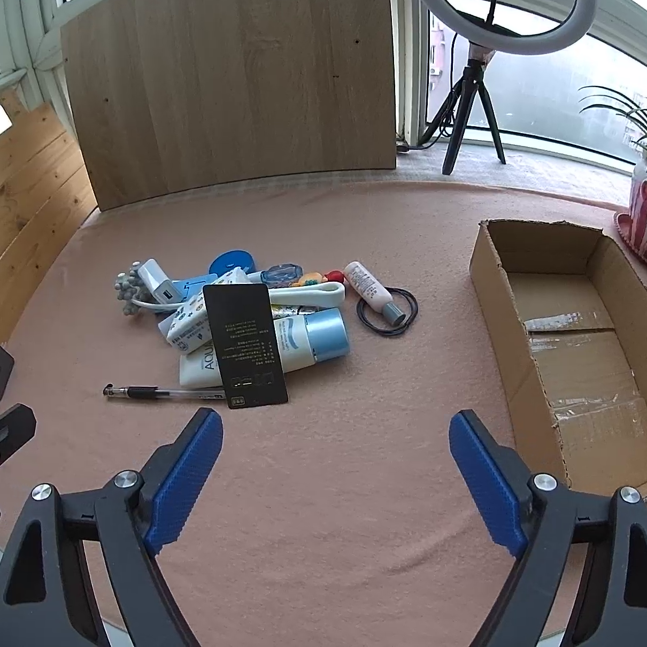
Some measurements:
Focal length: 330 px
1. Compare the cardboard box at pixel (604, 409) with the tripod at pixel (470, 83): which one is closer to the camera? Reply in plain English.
That's the cardboard box.
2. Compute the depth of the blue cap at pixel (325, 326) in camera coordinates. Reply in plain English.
Maybe 25.2 centimetres.
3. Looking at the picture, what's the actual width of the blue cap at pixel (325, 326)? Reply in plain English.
2.8 centimetres or so.
